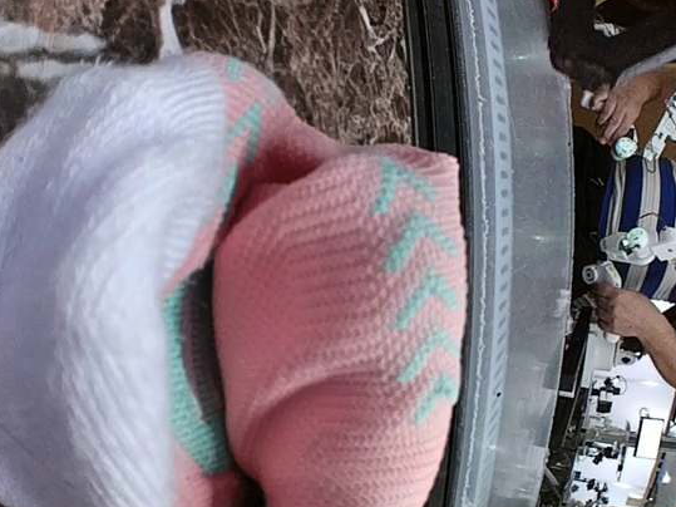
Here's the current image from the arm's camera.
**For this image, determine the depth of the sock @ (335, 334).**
About 5.8 centimetres

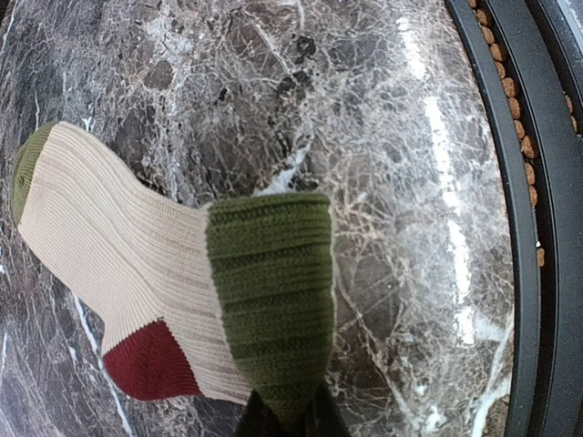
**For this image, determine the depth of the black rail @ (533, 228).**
About 8.7 centimetres

